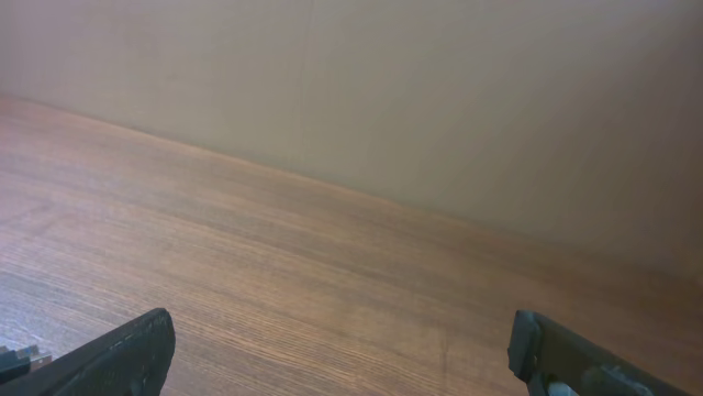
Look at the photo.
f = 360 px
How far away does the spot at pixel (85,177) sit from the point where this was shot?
about 19.5 inches

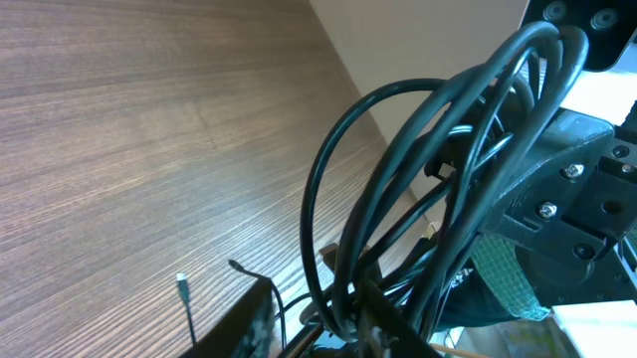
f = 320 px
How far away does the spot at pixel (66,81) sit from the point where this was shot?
about 16.9 inches

